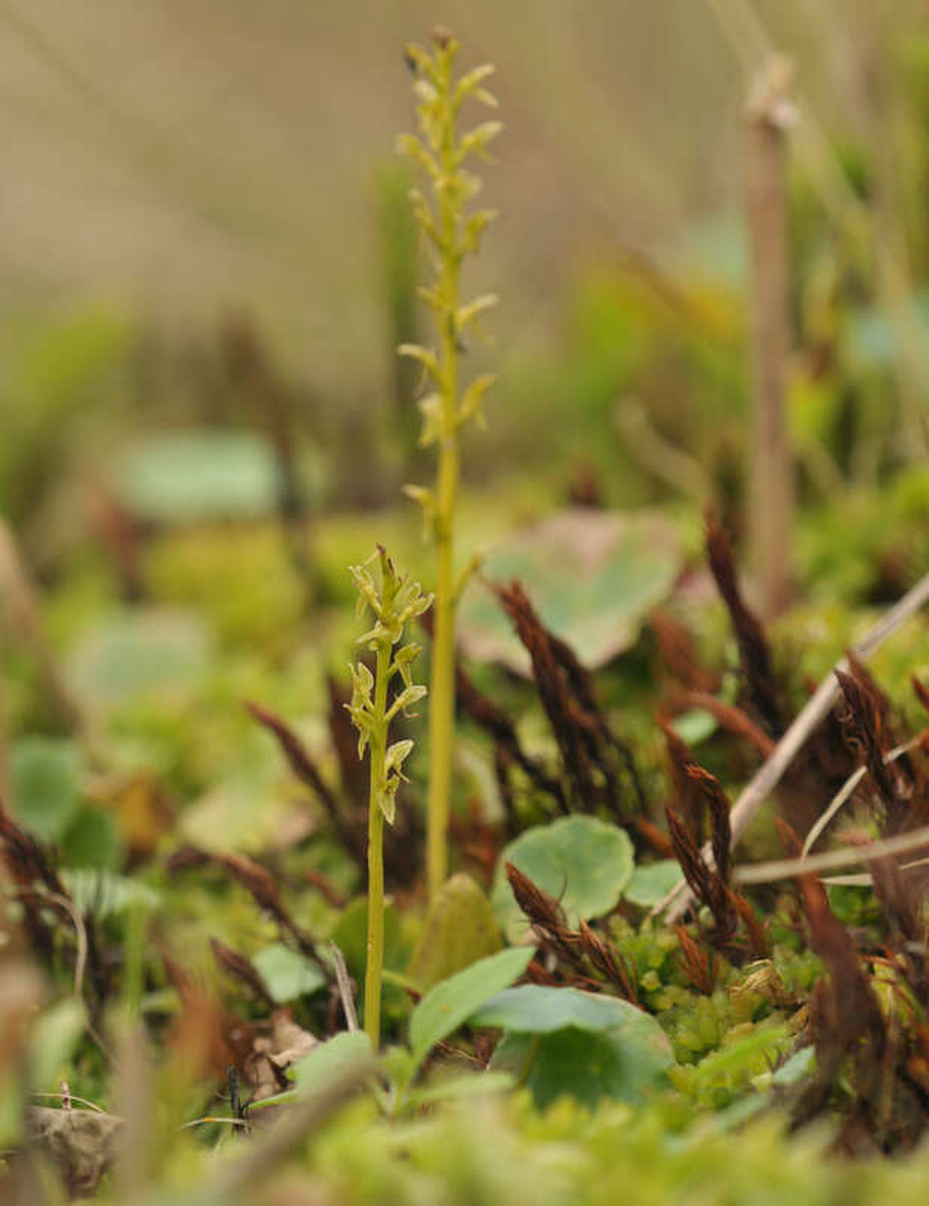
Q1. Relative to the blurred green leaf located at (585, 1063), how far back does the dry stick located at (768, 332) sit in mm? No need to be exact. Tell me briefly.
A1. 78 mm, approximately.

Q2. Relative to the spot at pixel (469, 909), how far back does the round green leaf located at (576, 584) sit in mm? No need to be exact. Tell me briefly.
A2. 80 mm, approximately.

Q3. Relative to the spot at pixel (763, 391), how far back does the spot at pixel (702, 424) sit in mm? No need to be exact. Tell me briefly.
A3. 104 mm, approximately.

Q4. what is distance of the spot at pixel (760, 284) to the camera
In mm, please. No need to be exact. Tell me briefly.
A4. Maybe 258 mm.

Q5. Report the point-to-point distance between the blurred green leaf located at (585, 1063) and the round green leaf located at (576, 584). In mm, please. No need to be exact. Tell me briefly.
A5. Approximately 110 mm.

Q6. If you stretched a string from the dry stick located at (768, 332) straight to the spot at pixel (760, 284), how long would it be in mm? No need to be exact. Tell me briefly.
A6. 7 mm

